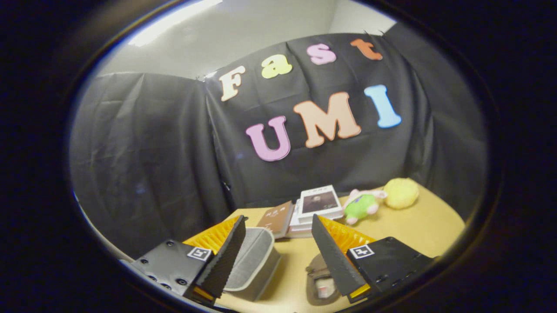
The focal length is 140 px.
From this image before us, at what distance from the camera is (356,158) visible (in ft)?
2.543

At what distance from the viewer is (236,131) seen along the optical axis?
1020 mm

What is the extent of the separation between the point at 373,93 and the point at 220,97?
3.776 feet

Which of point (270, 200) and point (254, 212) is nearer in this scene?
point (254, 212)

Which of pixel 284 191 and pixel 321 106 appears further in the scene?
pixel 284 191

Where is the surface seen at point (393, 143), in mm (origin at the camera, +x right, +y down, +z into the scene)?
(686, -132, 670)

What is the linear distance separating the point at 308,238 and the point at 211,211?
2.515ft

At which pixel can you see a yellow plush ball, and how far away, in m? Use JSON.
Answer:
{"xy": [400, 192], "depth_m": 0.426}

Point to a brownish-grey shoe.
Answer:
(320,283)

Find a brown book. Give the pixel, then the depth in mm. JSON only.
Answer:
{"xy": [276, 217], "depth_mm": 589}

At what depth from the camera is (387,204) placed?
0.491 meters

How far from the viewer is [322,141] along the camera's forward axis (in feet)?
2.715

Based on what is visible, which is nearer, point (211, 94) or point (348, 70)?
point (348, 70)

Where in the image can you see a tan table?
(418, 230)

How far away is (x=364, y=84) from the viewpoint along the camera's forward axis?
663mm

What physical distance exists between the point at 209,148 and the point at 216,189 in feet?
1.192

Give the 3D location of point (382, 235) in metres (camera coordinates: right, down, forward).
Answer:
(0.352, 0.295, 0.339)

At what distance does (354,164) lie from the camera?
78.5 centimetres

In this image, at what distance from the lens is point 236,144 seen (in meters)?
1.032

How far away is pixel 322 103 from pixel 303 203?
0.667 metres

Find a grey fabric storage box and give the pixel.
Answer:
[254, 260]

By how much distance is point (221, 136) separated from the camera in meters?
1.045
